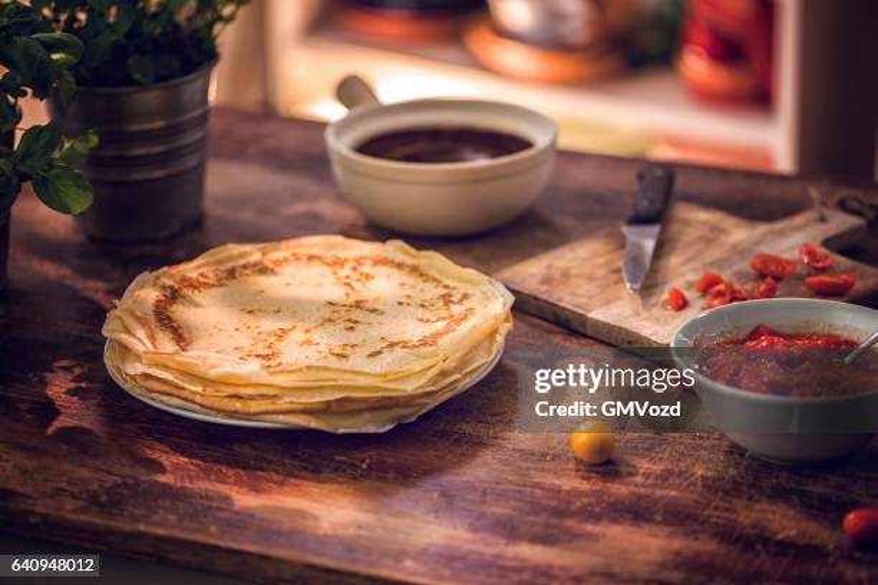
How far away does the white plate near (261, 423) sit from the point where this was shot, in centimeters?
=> 124cm
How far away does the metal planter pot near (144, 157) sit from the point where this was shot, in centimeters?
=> 149cm
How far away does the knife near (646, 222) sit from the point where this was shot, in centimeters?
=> 151cm
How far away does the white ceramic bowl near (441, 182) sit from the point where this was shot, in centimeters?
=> 149cm
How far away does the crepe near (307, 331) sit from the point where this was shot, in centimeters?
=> 132cm
